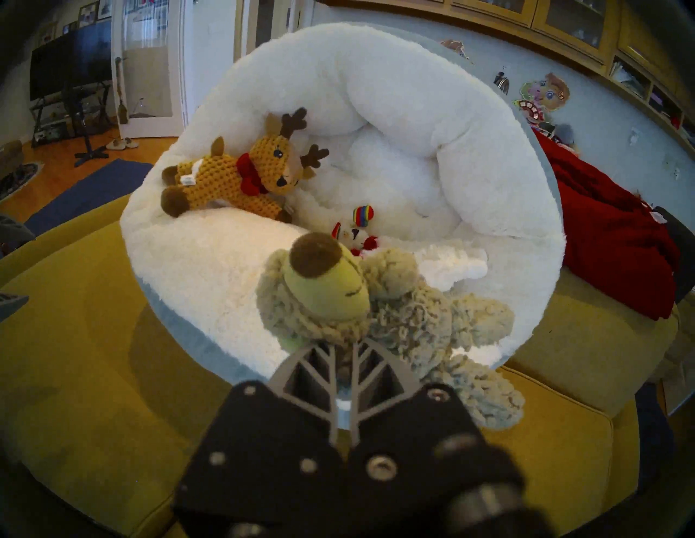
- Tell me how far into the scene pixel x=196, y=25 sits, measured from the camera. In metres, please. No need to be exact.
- 2.19 metres
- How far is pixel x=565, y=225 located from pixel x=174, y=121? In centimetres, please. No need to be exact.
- 361 centimetres
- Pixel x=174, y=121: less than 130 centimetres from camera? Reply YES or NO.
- NO
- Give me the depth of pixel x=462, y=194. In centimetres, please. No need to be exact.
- 30 centimetres
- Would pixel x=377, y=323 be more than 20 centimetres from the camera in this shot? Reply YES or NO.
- NO
